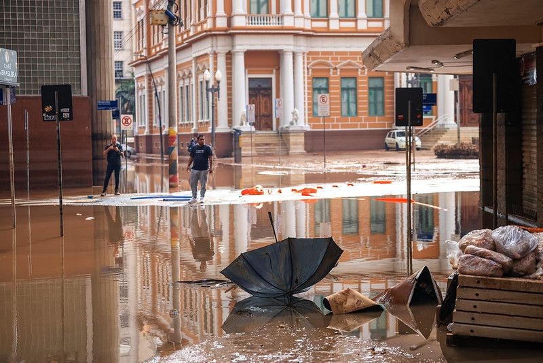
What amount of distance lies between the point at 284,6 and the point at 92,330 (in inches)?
2114

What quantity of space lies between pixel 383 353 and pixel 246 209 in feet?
47.0

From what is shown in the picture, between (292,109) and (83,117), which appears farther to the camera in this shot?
(292,109)

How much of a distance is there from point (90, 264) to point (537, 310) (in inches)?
289

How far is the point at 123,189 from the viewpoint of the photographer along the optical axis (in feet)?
104

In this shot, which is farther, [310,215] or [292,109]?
[292,109]

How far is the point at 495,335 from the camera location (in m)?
8.12

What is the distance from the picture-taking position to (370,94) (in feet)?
212

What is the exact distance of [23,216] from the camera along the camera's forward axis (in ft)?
70.4

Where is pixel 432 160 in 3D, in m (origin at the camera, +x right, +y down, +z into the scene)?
(7.96, -1.02, 47.41)

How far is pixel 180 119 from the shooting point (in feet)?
232

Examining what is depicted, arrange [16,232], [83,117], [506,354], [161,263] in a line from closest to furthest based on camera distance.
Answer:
[506,354] < [161,263] < [16,232] < [83,117]

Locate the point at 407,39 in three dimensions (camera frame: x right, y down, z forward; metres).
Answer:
(2.05, -2.13, 14.42)

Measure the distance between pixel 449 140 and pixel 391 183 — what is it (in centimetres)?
3336

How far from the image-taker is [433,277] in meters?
11.2

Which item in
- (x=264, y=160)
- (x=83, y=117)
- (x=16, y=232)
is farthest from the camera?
(x=264, y=160)

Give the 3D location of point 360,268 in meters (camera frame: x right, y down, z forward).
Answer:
(1.18, 1.16, 12.81)

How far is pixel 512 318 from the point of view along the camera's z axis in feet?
26.4

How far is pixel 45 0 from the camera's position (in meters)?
32.9

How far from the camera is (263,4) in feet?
202

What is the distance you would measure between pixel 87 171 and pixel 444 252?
2121cm

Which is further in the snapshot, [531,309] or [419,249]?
[419,249]

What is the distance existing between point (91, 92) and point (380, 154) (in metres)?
26.8
